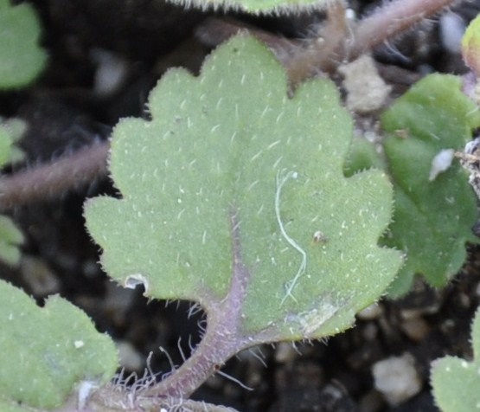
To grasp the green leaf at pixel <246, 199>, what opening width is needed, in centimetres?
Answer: 1.4 centimetres
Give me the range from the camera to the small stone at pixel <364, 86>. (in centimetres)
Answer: 7.6 centimetres
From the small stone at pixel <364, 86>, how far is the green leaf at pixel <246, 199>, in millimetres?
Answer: 11 millimetres
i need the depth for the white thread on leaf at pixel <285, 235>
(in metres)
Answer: 0.068 metres
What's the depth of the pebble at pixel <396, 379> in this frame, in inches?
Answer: 3.1 inches
